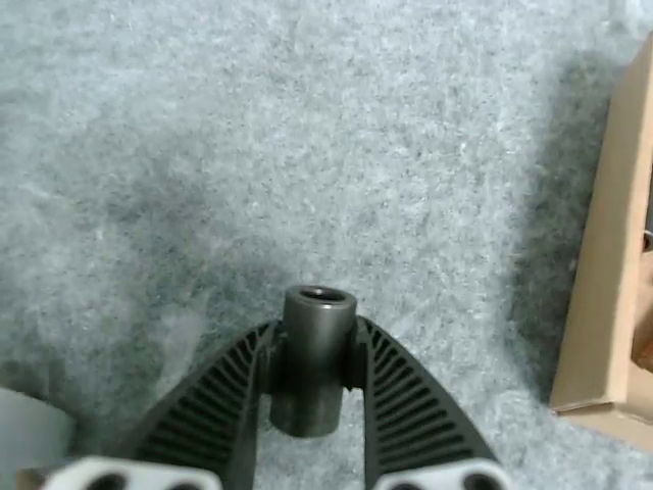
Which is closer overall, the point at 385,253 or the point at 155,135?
the point at 385,253

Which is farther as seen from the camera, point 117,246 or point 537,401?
point 117,246

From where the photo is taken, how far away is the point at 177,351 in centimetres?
16.9

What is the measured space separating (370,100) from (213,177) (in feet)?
0.264

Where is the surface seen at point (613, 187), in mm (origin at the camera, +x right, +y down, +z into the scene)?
(100, -21, 168)

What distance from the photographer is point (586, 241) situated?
0.179m

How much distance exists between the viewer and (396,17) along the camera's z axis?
0.776 feet

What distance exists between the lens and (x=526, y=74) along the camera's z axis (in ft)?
0.722

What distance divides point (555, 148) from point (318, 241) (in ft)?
0.368

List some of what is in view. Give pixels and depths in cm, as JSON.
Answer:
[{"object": "black sleeve", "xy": [313, 352], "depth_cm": 11.6}, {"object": "box wall", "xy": [612, 296], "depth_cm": 13.8}]

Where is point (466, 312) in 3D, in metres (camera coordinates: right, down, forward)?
(0.048, 0.025, 0.173)

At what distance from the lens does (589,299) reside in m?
0.155

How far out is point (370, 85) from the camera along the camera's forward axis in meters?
0.219

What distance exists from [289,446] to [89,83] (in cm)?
19.0

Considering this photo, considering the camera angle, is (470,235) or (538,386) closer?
(538,386)

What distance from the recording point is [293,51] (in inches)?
8.98

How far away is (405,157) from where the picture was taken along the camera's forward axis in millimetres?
202

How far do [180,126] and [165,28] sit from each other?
0.064m
